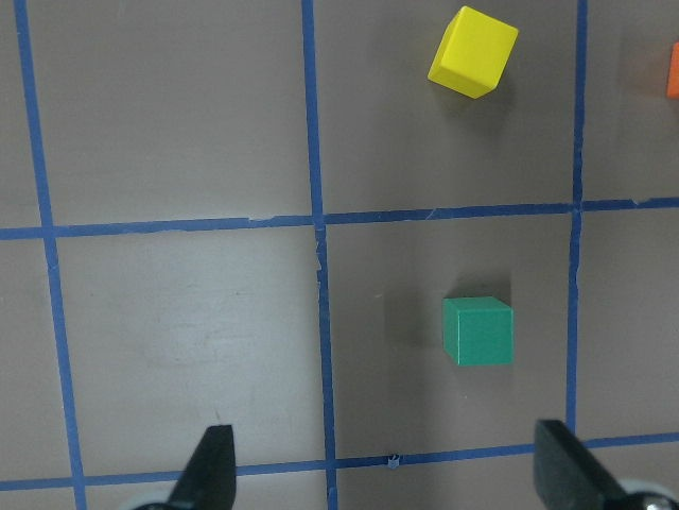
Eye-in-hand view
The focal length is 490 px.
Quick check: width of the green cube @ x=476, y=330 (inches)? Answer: Close to 2.5 in.
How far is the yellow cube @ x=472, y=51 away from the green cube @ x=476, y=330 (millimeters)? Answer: About 226 mm, straight-line.
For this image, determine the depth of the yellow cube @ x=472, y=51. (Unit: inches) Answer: It's roughly 15.2 in from the lens.
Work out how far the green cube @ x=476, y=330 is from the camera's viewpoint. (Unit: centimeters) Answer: Looks like 41.6 cm.
